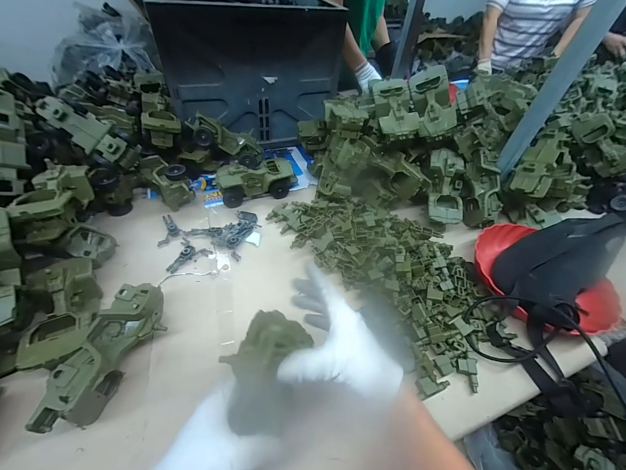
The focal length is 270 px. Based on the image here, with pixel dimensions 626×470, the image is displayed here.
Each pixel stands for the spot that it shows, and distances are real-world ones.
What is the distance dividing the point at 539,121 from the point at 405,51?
0.44 m

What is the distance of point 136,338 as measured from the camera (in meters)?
0.38

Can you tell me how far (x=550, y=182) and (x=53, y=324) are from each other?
94.4cm

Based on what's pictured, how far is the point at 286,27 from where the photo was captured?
0.61 metres

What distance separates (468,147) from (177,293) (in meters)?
0.66

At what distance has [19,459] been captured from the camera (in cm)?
31.7

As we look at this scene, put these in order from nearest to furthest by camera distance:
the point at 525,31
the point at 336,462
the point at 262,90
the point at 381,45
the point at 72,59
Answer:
1. the point at 336,462
2. the point at 262,90
3. the point at 381,45
4. the point at 72,59
5. the point at 525,31

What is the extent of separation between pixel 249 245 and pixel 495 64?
1896 millimetres

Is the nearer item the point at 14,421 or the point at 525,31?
the point at 14,421

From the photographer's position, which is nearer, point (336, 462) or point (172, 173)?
point (336, 462)

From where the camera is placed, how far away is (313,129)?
692mm

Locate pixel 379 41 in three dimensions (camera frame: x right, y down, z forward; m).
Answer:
(0.278, -0.805, 1.129)

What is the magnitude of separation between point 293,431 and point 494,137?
2.328 ft

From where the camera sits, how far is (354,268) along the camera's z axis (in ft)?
1.61

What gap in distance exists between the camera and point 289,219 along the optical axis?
1.959 ft

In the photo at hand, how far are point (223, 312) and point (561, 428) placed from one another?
1.04 meters

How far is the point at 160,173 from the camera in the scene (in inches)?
22.51

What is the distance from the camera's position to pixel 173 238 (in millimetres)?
555

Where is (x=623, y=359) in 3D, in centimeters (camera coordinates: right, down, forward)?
(117.8, 47.3, 102.7)

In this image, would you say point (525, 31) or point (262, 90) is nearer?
point (262, 90)

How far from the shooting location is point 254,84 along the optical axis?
0.67 meters

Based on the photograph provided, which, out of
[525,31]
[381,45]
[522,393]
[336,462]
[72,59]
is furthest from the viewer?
[525,31]

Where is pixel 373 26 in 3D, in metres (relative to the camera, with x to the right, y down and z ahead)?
(0.236, -0.810, 1.054)
